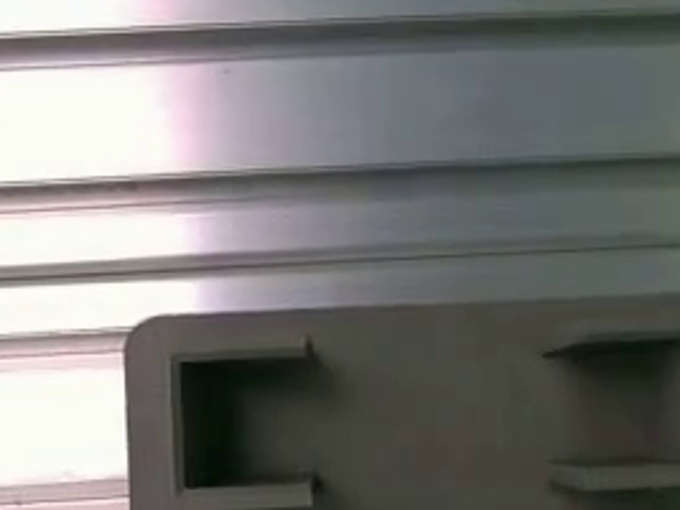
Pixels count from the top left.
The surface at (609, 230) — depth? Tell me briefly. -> I'd say 0.274 m.
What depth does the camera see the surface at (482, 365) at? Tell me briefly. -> About 0.260 m.
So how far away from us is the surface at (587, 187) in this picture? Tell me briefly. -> Looks like 0.276 m.
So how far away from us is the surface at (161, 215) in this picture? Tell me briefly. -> It's roughly 0.273 m from the lens.
